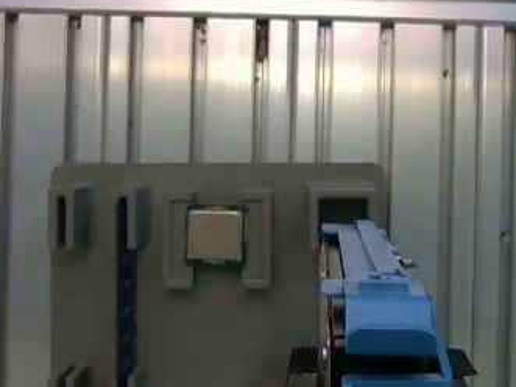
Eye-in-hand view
Is `depth(the small square chip at pixel (214, 234)) - depth(the disk)` positive or negative? Format: JSON
=> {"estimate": "positive"}
If we cropped this photo down to only its left half, would the disk still be in it? Format: JSON
=> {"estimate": "no"}
After the disk and the small square chip at pixel (214, 234) trade places, the disk ends up on which side of where it started in the image, right or left? Format: JSON
=> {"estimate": "left"}
To stretch a string straight from the camera to one object, which needs the longer string, the disk or the small square chip at pixel (214, 234)? Format: JSON
=> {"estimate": "the small square chip"}
